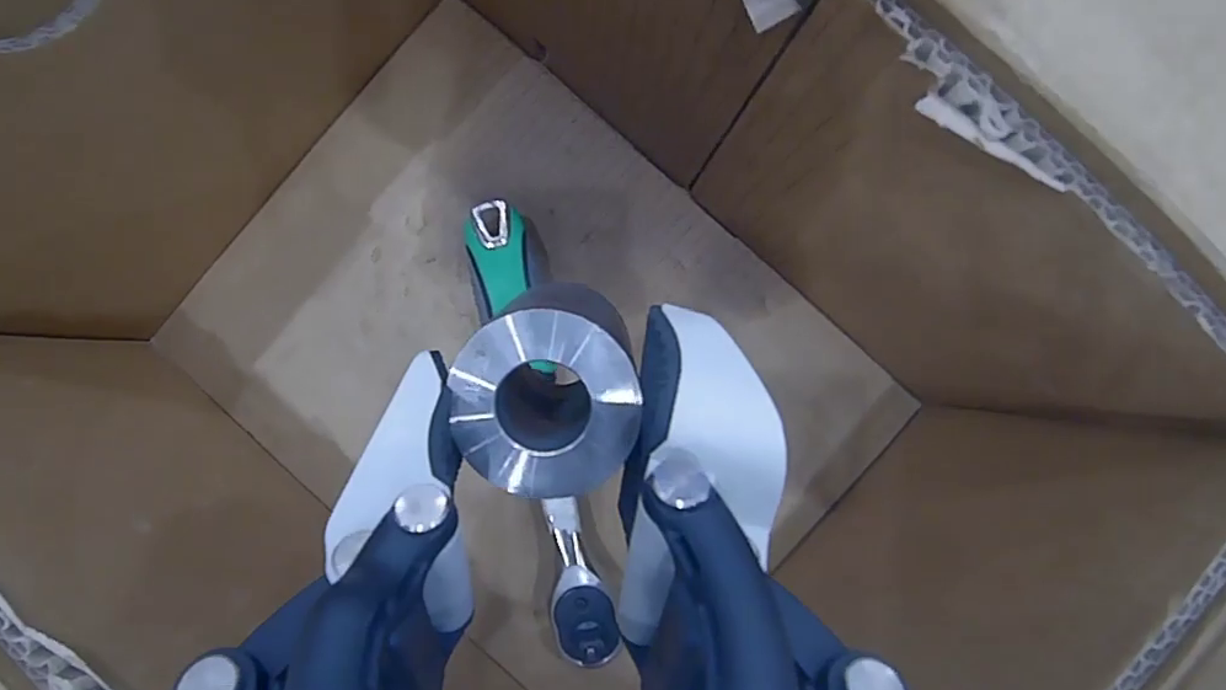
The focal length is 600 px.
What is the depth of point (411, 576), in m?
0.080
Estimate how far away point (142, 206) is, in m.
0.218
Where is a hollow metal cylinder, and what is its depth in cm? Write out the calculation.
Location: (545, 431)
Opposite edges: (451, 397), (638, 384)
Span in the image = √((638 - 451)² + (397 - 384)²) = 187 px
Real span ≈ 3.4 cm
Distance = focal length · real span / span in the image = 600 · 3.4 / 187 = 10.9 cm
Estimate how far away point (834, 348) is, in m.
0.263
